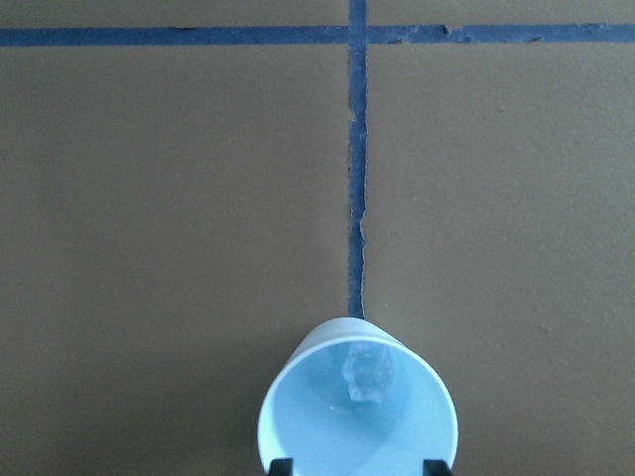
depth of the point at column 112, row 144 Depth: 25.3 centimeters.
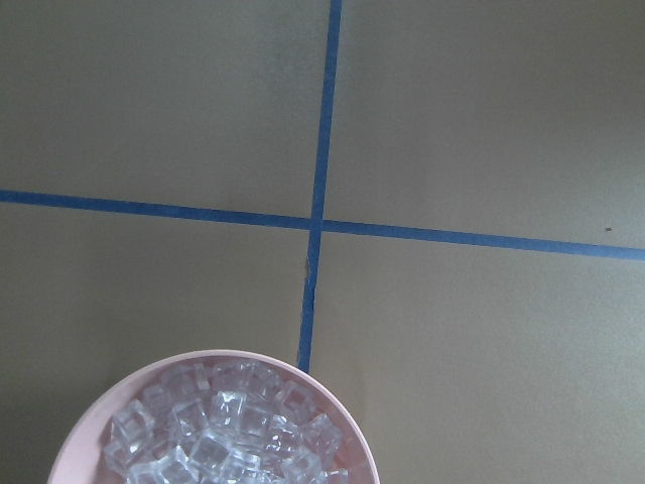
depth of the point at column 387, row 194 Depth: 40.5 centimeters.
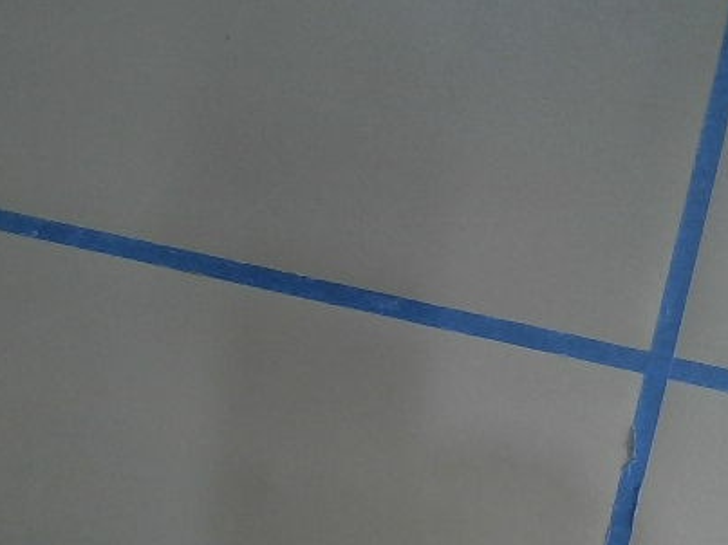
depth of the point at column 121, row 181 Depth: 39.1 centimeters.
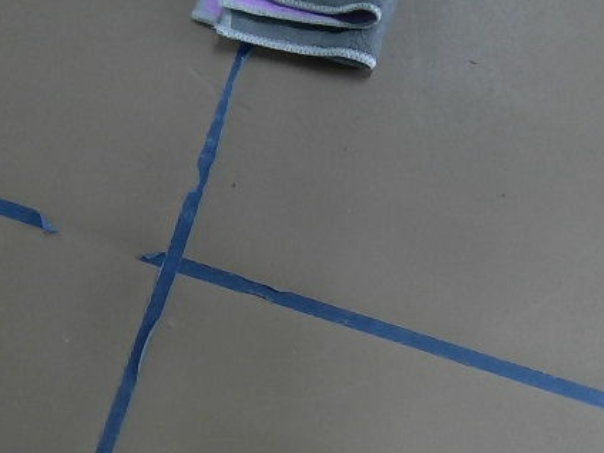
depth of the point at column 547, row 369 Depth: 39.2 centimeters.
